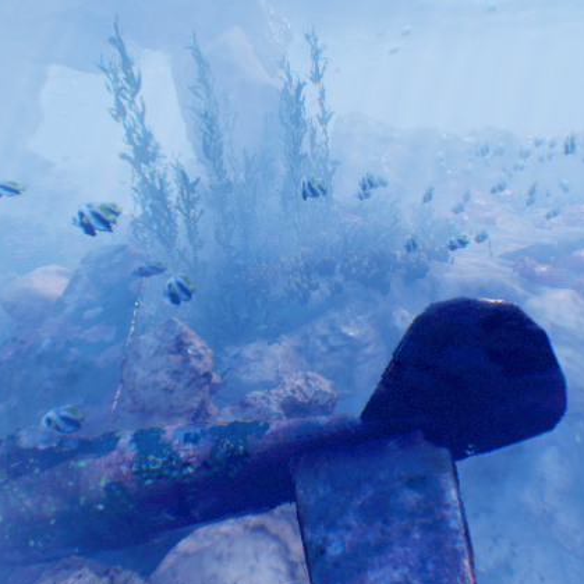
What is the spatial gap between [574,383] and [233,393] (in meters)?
7.79

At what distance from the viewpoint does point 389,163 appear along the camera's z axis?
25977 millimetres

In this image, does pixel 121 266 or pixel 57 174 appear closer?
pixel 121 266

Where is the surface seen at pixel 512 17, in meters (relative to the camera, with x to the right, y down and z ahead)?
(19.37, -24.10, 35.91)

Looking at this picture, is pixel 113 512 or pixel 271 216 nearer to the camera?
pixel 113 512

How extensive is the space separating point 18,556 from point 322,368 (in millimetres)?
6823

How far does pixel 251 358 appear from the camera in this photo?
35.4ft

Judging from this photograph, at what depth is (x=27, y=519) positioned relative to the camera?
18.1ft

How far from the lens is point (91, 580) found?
494 cm

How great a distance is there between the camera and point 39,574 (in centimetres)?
600

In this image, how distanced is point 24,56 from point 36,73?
12.5ft

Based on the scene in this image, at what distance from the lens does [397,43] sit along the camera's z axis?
45.6 m

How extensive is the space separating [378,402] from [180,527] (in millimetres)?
2829

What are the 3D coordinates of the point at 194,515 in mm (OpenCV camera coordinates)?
(-1087, 2458, 5417)

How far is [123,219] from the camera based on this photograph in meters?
24.4

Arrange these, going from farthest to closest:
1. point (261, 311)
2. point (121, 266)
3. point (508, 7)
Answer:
point (508, 7) > point (261, 311) > point (121, 266)

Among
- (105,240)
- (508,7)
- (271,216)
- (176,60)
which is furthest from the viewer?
(508,7)

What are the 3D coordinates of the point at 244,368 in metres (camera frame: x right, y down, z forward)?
(-1.06, 1.67, 10.43)

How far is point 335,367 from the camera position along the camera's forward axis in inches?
449

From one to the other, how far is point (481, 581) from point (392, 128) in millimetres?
24448

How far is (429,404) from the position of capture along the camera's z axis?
187 inches

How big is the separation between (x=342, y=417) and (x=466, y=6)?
36520mm

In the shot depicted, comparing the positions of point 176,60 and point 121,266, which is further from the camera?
point 176,60
